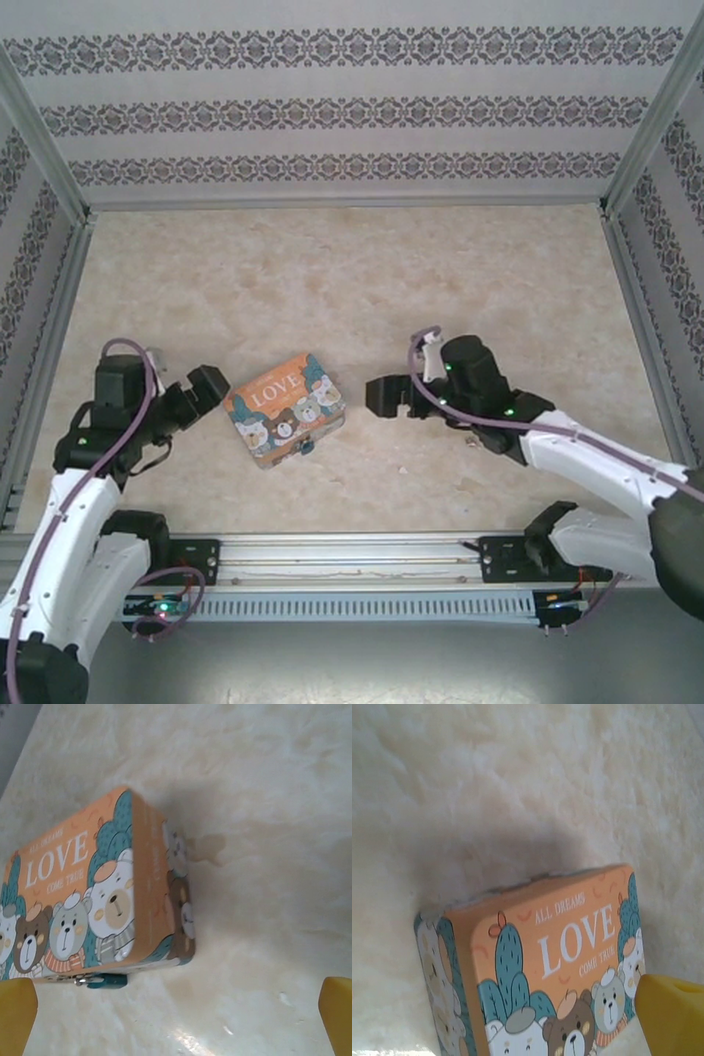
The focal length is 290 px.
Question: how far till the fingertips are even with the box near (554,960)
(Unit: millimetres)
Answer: about 70 mm

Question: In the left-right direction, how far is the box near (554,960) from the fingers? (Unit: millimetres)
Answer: right: 38 mm

